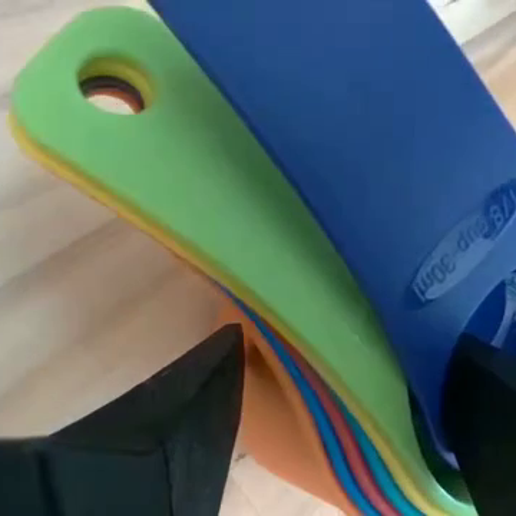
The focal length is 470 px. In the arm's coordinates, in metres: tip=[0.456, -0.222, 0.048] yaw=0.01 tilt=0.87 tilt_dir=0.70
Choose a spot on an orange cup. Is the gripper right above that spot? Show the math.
Orange cup: at (301, 429)
Where the gripper would land: (230, 335)
Error right in the picture ≈ -0.012 m, ignoring height (the point only appears right of the landing spot because of the viewpoint)
Error up in the picture ≈ -0.020 m
Picture right, in the arm's axes = (cos(yaw), sin(yaw)) = (cos(0.01), sin(0.01)) = (1.000, 0.010)
Picture up, in the arm's axes = (-sin(yaw), cos(yaw)) = (-0.010, 1.000)
Move = error right * picture right + error up * picture up = -0.012 * (1.000, 0.010) + (-0.020) * (-0.010, 1.000) = (-0.012, -0.020) m
New position = tip + move = (0.456, -0.222) + (-0.012, -0.020) = (0.444, -0.242) m
Length of the move = sqrt((-0.012)^2 + (-0.020)^2) = 0.023 m
Lined up (within 0.02 m)? 0.023 >= 0.02, so no
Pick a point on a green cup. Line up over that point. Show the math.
Green cup: at (152, 136)
Where the gripper would land: (230, 335)
Error right in the picture ≈ -0.056 m
Error up in the picture ≈ 0.029 m
Picture right, in the arm's axes = (cos(yaw), sin(yaw)) = (cos(0.01), sin(0.01)) = (1.000, 0.010)
Picture up, in the arm's axes = (-sin(yaw), cos(yaw)) = (-0.010, 1.000)
Move = error right * picture right + error up * picture up = -0.056 * (1.000, 0.010) + 0.029 * (-0.010, 1.000) = (-0.056, 0.028) m
New position = tip + move = (0.456, -0.222) + (-0.056, 0.028) = (0.400, -0.194) m
Length of the move = sqrt((-0.056)^2 + 0.028^2) = 0.063 m
Lined up to begin with (within 0.02 m)? 0.063 >= 0.02, so no
